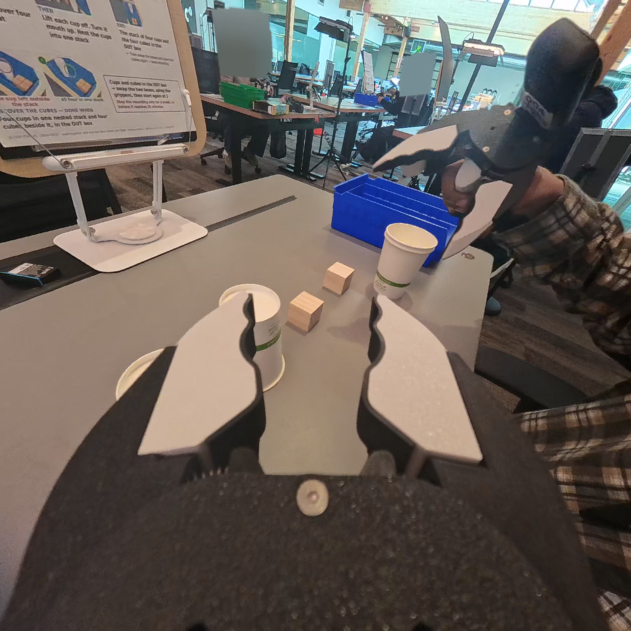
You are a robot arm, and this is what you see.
Measured in 3D, the distance from pixel (x=92, y=392) to the desk at pixel (x=136, y=324) is 4.2 in.
Measured from the camera, pixel (x=220, y=465) is 2.6 in away.
The camera is separated from pixel (x=561, y=14) by 166.3 in.
Measured from the camera, the desk at pixel (x=136, y=324) is 14.5 in away.
Pixel (x=75, y=20) is at a depth of 12.6 in.
Pixel (x=535, y=308) and pixel (x=144, y=172) are 147.1 in apart.
From the look of it, pixel (x=424, y=437) is 2.5 in from the camera.
The range from the camera to pixel (x=144, y=172) is 105.6 in.
